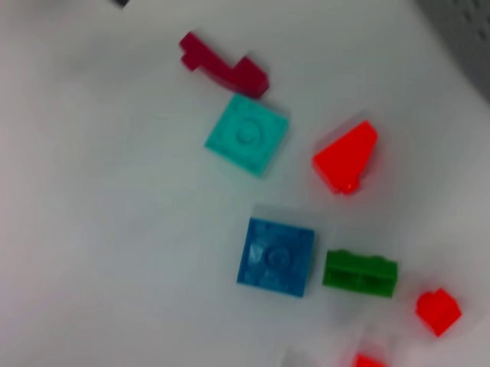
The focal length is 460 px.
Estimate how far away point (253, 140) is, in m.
0.23
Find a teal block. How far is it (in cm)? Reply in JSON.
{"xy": [249, 131], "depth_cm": 23.1}
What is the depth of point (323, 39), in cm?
24.8
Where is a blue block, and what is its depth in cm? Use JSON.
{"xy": [278, 250], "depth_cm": 21.8}
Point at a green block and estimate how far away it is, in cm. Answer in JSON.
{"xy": [363, 274], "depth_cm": 21.1}
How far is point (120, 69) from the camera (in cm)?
25.7
